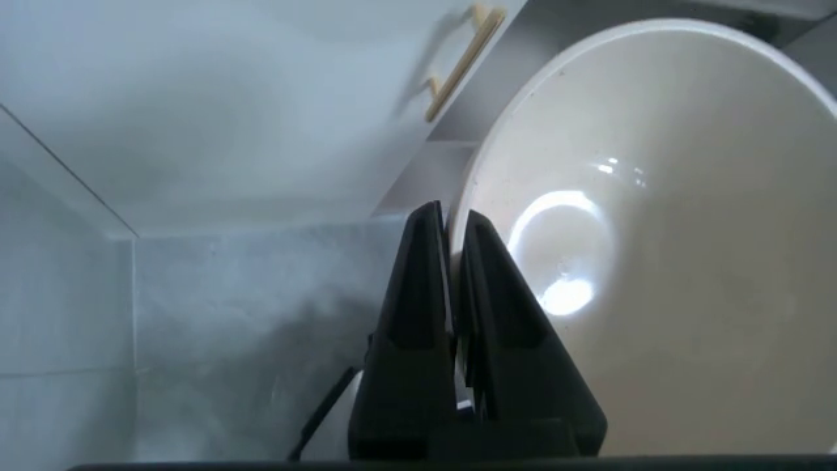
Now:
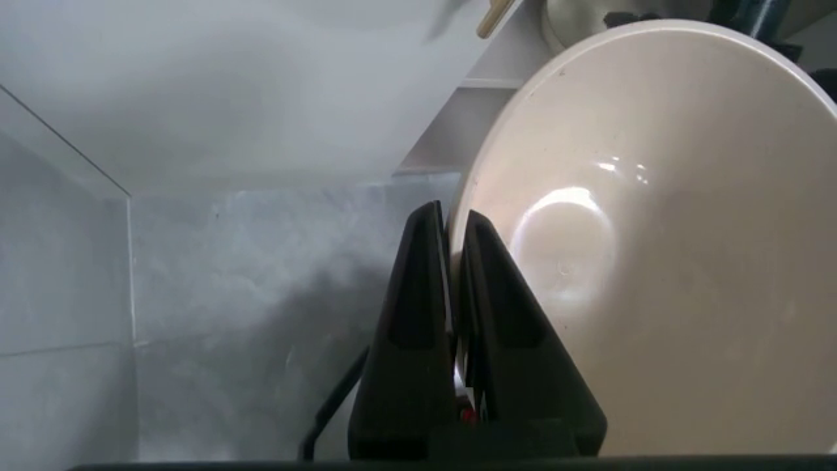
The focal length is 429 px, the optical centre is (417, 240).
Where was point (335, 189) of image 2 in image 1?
[321, 227]
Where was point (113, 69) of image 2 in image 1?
[144, 147]
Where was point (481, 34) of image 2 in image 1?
[432, 117]
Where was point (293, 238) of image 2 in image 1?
[283, 273]
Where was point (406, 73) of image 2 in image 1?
[375, 143]
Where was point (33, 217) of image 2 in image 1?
[63, 259]
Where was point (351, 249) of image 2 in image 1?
[335, 282]
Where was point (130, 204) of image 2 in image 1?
[135, 243]
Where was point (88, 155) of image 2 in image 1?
[110, 205]
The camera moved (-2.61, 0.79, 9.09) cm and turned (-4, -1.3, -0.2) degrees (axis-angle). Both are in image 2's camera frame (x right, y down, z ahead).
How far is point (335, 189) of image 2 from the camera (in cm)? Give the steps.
Match in image 1: (321, 227)
Lens distortion: small
Corrected for the turn = (321, 227) rotated by (4, 1.3, 0.2) degrees = (331, 197)
Parallax in y = 197 - 189 = 8 px, too small to triangulate
Depth ≈ 84.7 cm
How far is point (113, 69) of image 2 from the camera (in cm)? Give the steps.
Match in image 1: (144, 147)
Lens distortion: small
Corrected for the turn = (144, 147) rotated by (4, 1.3, 0.2) degrees = (153, 116)
Parallax in y = 116 - 69 = 47 px
Pixels from centre = 116 - 240 = -124 px
Depth = (focal length * move down - pixels from centre * move ahead) / parallax = (429 * 0.79 - (-124) * 9.09) / 47 = (338.91 - (-1127.16)) / 47 = 1466.07 / 47 = 31.2 cm
